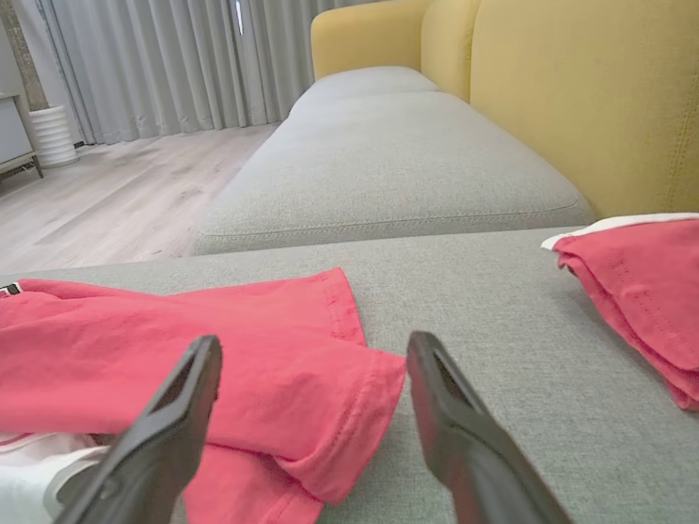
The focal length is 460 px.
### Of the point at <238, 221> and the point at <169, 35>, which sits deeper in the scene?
the point at <169, 35>

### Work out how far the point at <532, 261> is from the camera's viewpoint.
0.368 m

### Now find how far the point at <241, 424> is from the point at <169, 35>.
3.864 m

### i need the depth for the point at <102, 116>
3.616 m

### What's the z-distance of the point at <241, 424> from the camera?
0.178 m

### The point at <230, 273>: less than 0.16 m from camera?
no

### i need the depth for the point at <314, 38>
2.678 m

